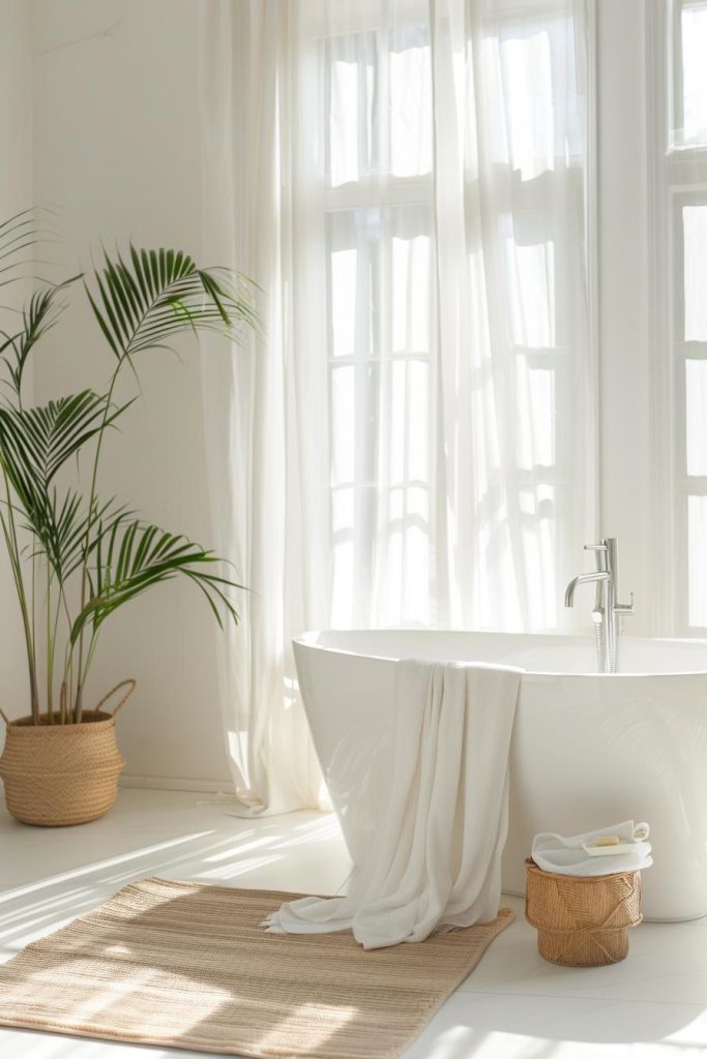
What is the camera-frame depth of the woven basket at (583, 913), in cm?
249.8
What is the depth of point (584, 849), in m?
2.578
